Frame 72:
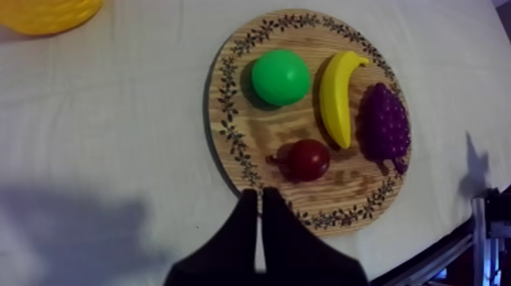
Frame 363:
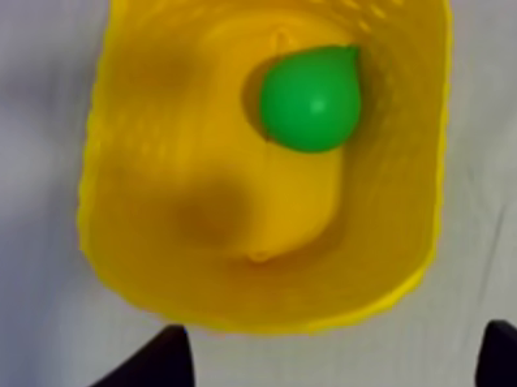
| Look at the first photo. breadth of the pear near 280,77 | 7.0cm |
